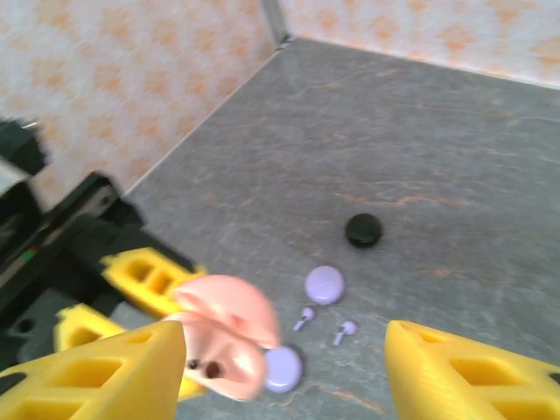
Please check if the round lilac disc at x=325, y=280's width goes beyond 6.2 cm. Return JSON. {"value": false}
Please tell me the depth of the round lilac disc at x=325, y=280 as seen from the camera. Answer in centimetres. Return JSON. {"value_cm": 42.5}
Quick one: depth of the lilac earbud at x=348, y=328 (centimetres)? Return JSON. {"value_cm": 39.4}
